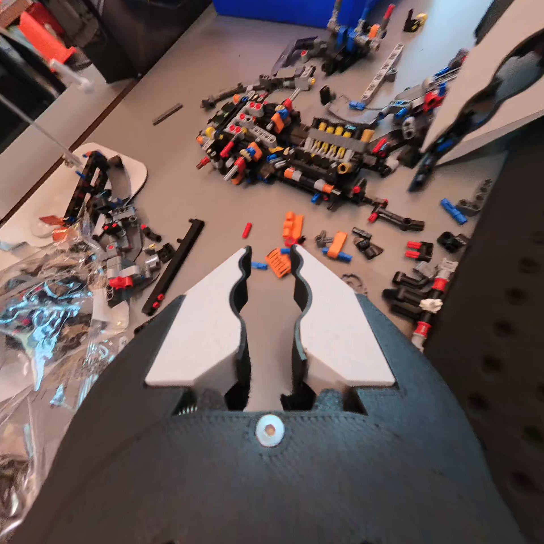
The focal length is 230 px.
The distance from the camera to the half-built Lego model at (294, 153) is 193 millimetres.
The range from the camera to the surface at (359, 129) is 181 millimetres.
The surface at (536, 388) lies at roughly 116 millimetres from the camera.
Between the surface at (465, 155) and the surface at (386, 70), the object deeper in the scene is the surface at (386, 70).
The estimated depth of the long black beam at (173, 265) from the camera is 215 millimetres.
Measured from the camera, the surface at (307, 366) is 70 millimetres away.
